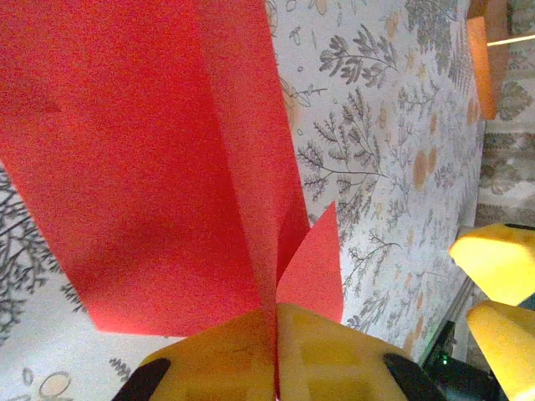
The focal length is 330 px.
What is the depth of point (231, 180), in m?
0.105
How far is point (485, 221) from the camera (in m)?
0.657
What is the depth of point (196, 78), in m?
0.090
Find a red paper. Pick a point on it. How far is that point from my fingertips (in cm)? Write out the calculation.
Where the fingertips would meet: pixel (276, 320), depth ≈ 9.4 cm
Red paper: pixel (147, 156), depth ≈ 9.1 cm
Forward = object depth − fingertip depth = 9.1 − 9.4 = -0.3 cm
Right of the fingertips ≈ -3.6 cm
Down from the fingertips ≈ -4.7 cm
Distance = √(forward² + right² + down²) = √((-0.3)² + (-3.6)² + (-4.7)²) = 5.9 cm
